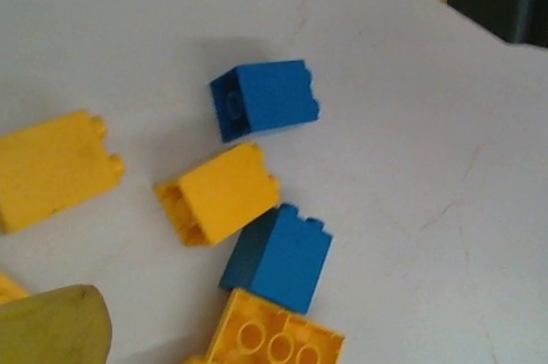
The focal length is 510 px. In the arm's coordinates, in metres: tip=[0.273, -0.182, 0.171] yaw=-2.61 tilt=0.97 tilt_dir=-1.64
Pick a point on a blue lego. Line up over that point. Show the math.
Blue lego: at (278, 257)
Where the gripper would land: (119, 293)
Offset right in the picture ~ 0.056 m
Offset up in the picture ~ 0.015 m
Picture right, in the arm's axes = (cos(yaw), sin(yaw)) = (cos(-2.61), sin(-2.61)) = (-0.862, -0.507)
Picture up, in the arm's axes = (-sin(yaw), cos(yaw)) = (0.507, -0.862)
Move = offset right * picture right + offset up * picture up = 0.056 * (-0.862, -0.507) + 0.015 * (0.507, -0.862) = (-0.041, -0.041) m
New position = tip + move = (0.273, -0.182) + (-0.041, -0.041) = (0.232, -0.223) m
Distance to move = sqrt((-0.041)**2 + (-0.041)**2) = 0.058 m
Lined up before the move (within 0.02 m)? 0.058 >= 0.02, so no
